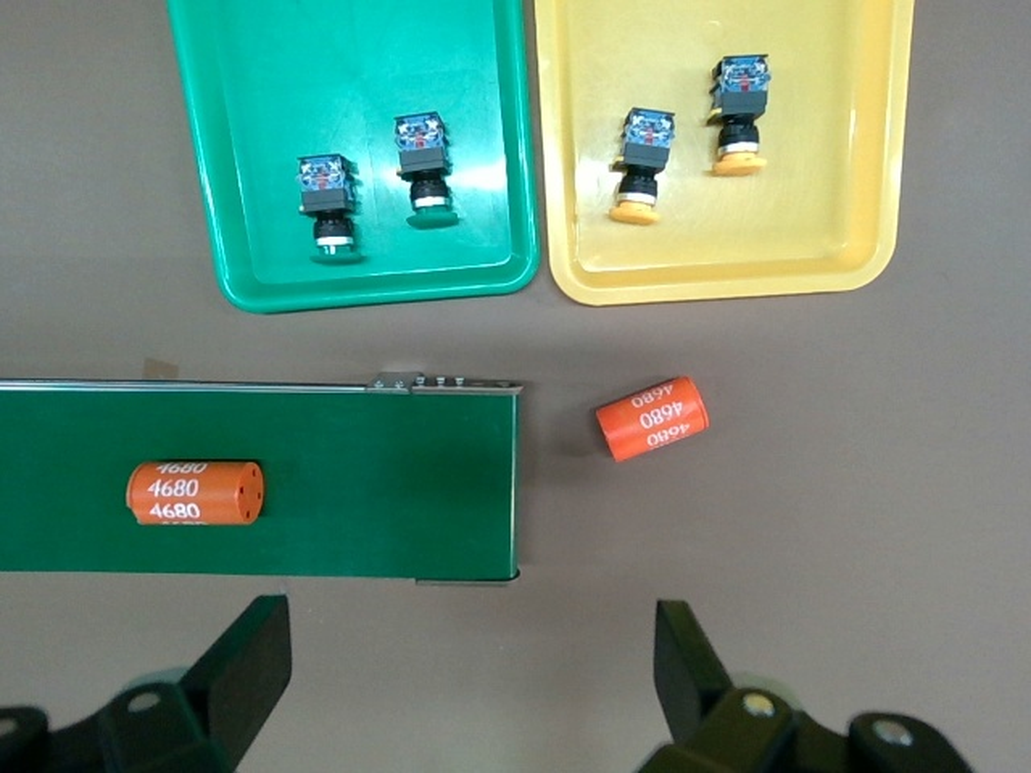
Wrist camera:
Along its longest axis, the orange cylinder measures eight centimetres.
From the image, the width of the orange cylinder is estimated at five centimetres.
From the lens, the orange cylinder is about forty-nine centimetres away.
